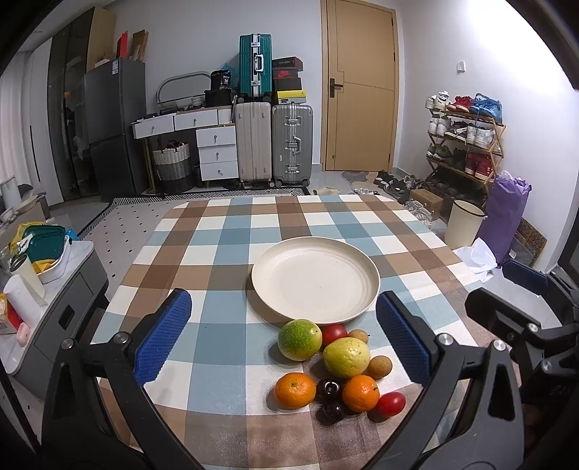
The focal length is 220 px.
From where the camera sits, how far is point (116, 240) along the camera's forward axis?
48.32 inches

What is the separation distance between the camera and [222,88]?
5.202 ft

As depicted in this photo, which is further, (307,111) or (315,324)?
(307,111)

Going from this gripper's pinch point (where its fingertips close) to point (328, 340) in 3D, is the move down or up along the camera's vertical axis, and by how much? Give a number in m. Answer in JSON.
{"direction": "down", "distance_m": 0.096}

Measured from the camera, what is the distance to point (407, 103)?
2.03 metres

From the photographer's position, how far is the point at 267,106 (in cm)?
166.5

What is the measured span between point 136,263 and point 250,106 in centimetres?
167.5

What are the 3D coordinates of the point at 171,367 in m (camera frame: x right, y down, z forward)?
(-0.130, 0.164, 0.197)

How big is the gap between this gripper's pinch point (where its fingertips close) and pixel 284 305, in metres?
0.18

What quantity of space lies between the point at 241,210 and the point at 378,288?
0.39 metres

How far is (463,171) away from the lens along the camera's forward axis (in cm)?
113.8

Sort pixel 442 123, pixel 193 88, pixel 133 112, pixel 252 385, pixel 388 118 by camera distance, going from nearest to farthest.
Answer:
pixel 252 385
pixel 442 123
pixel 133 112
pixel 193 88
pixel 388 118

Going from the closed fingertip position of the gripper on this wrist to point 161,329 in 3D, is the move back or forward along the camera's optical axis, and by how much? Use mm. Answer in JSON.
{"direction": "back", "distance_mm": 57}

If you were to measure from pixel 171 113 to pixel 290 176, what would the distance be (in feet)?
4.04

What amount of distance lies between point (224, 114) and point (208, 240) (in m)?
1.63

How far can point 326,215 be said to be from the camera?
54.2cm

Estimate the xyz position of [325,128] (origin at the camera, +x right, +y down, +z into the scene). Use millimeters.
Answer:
(461, -1085, 2268)

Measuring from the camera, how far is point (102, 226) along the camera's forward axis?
1.39m

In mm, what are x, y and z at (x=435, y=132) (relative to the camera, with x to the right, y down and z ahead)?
(1189, -735, 1333)

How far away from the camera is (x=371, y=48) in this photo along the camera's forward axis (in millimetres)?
1784

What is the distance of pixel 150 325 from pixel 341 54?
2688 mm

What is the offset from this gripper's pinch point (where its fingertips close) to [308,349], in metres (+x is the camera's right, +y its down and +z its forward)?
(0.026, 0.092, 0.073)

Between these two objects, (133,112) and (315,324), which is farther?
(133,112)

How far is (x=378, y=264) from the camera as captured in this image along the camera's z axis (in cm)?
37.4

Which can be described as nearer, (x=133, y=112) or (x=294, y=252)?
(x=294, y=252)

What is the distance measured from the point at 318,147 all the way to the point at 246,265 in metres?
2.27

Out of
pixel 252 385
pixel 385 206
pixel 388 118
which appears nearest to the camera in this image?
pixel 252 385
